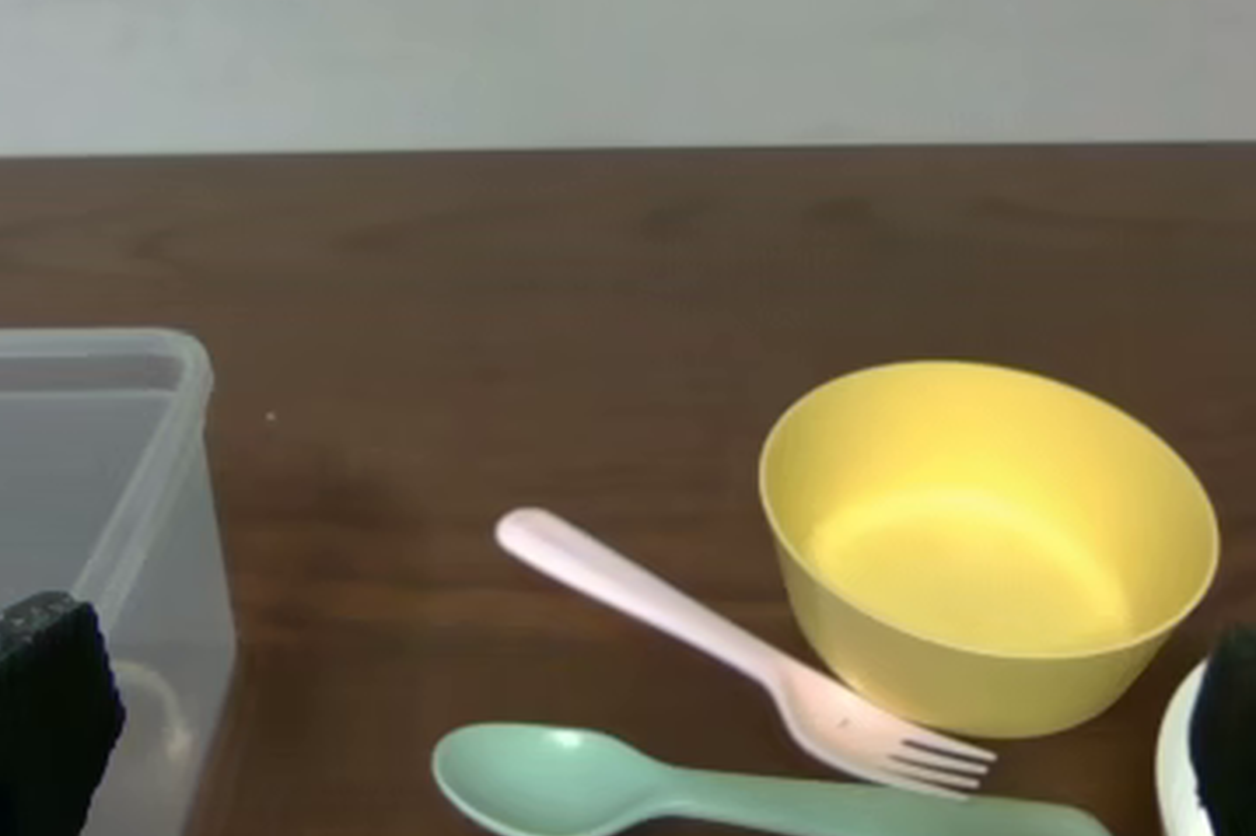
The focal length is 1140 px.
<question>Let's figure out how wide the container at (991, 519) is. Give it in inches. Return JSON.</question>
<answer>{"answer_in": 5}</answer>
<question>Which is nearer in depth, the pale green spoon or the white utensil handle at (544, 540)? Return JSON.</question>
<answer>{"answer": "pale green spoon"}</answer>
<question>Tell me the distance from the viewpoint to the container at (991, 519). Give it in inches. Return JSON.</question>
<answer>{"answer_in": 14}</answer>
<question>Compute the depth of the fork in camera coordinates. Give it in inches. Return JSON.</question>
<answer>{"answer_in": 11}</answer>
